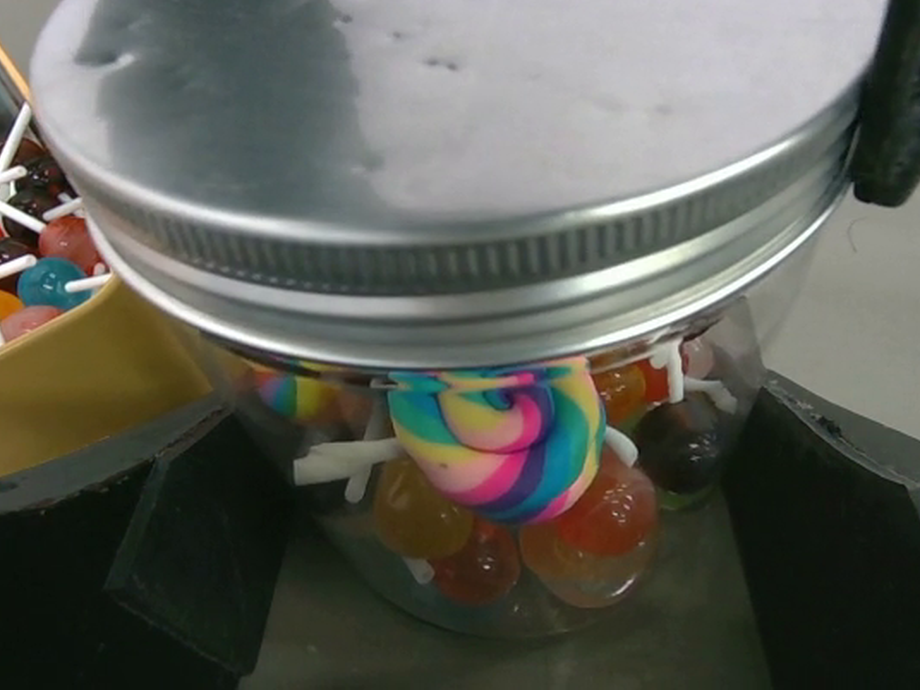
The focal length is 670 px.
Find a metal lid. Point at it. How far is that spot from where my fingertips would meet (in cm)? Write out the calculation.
Where the fingertips would meet: at (509, 365), depth ≈ 14.9 cm
Metal lid: at (424, 115), depth ≈ 5.4 cm
Ahead = object depth - fingertip depth = 5.4 - 14.9 = -9.5 cm
Right of the fingertips ≈ -0.7 cm
Down from the fingertips ≈ -3.2 cm
Distance = sqrt(ahead^2 + right^2 + down^2) = sqrt((-9.5)^2 + (-0.7)^2 + (-3.2)^2) = 10.0 cm
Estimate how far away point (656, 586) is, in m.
0.12
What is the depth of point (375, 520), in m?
0.09
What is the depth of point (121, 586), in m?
0.07
